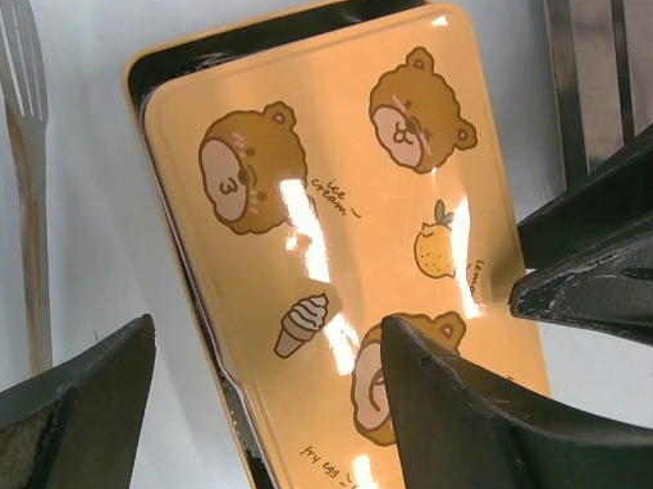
The sideways correction needed to align the end effector with the metal spatula at (x=13, y=27) is 0.105 m left.
The arm's lateral step to align the jaws with the bear-printed lid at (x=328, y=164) is 0.022 m right.
Counting only the direction the gripper points, the bear-printed lid is ahead of the jaw tips by 0.057 m.
